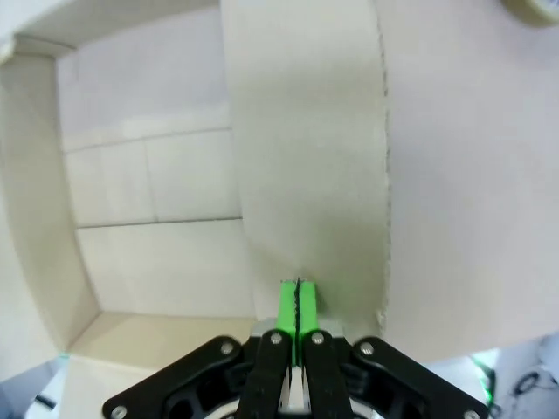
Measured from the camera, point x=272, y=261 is 208 millimetres away.
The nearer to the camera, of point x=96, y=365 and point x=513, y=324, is point x=96, y=365.
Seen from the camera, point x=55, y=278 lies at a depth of 298 millimetres.
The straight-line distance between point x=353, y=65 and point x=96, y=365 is 372 millimetres.
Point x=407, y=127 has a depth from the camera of 279 millimetres.
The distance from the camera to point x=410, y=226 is 308 millimetres.
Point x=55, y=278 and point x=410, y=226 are 401 millimetres apart.
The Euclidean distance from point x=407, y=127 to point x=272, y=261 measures 186 millimetres.
